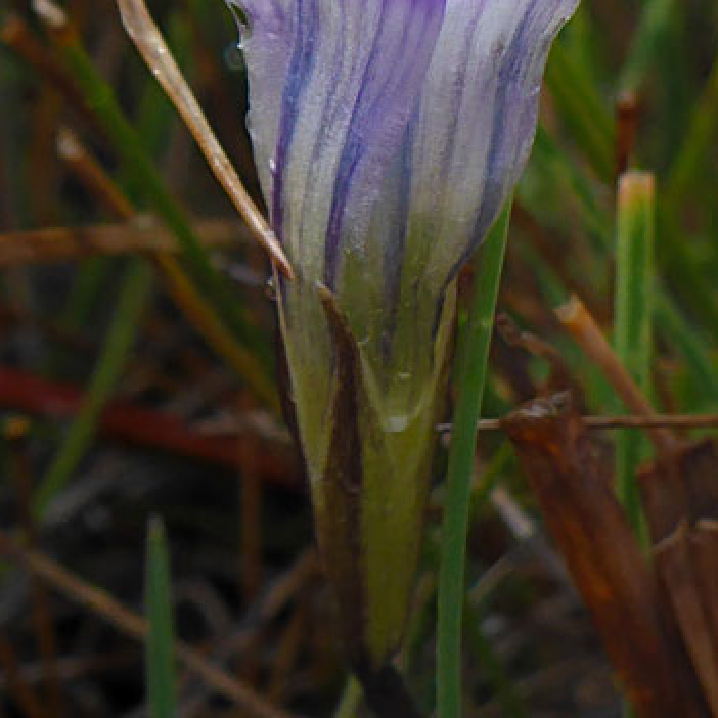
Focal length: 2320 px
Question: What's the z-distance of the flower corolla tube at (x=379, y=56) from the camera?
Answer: Somewhere near 89 millimeters.

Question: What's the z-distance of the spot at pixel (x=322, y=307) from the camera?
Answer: Somewhere near 94 millimeters.

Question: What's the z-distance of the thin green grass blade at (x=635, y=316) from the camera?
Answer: Somewhere near 110 millimeters.

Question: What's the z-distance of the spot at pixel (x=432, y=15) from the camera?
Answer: Somewhere near 88 millimeters.

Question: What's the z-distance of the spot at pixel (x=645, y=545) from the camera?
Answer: Somewhere near 111 millimeters.

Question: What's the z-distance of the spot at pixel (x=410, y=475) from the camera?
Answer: Somewhere near 97 millimeters.

